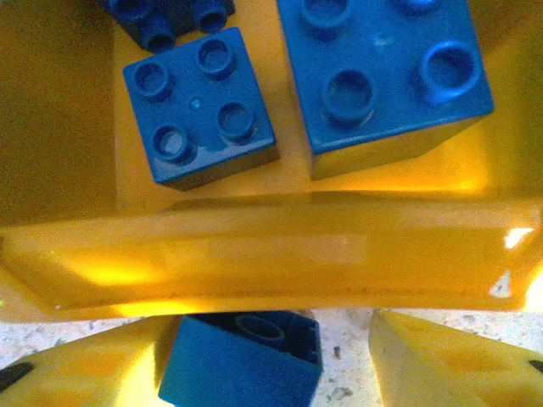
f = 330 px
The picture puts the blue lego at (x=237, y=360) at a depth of 6.9 cm.
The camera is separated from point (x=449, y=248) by 5.4 cm.
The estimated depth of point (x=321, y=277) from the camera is 6.1 cm.
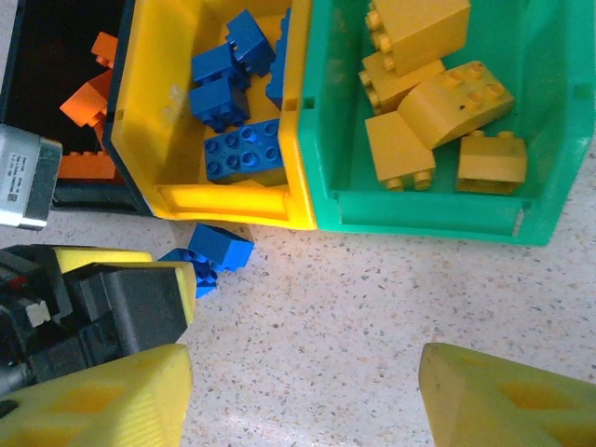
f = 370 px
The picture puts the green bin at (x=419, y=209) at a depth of 19.0 cm.
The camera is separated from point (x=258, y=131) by 22.8 cm.
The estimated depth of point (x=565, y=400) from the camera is 6.4 cm.
